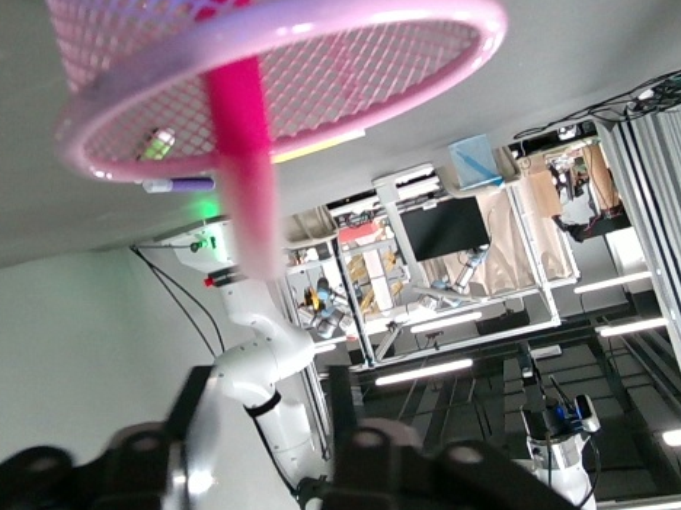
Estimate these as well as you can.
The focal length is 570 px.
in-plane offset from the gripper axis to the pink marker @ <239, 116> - Left by 1 centimetre, up by 9 centimetres.
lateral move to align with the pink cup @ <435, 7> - Right by 3 centimetres.
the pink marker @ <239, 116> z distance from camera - 13 centimetres.
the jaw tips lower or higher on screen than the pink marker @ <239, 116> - Lower.
